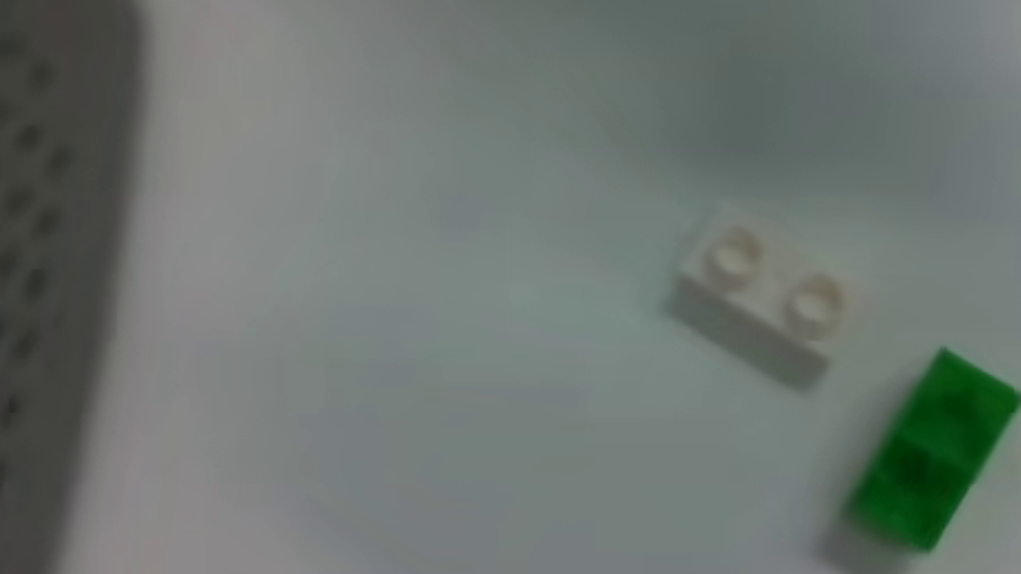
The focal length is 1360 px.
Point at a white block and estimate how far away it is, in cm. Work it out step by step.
Position in the image: (746, 265)
Edge pixels: (700, 238), (845, 323)
Size in pixels = √((845 − 700)² + (323 − 238)²) = 168 px
True size ≈ 3.0 cm
Depth = focal length × true size ÷ size in pixels = 1360 × 3.0 ÷ 168 = 24.3 cm
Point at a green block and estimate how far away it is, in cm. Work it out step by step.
Position in the image: (950, 427)
Edge pixels: (884, 535), (982, 371)
Size in pixels = √((982 − 884)² + (535 − 371)²) = 191 px
True size ≈ 3.3 cm
Depth = focal length × true size ÷ size in pixels = 1360 × 3.3 ÷ 191 = 23.5 cm
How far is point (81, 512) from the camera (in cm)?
24.8
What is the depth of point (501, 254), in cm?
25.4
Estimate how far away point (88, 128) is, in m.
0.228
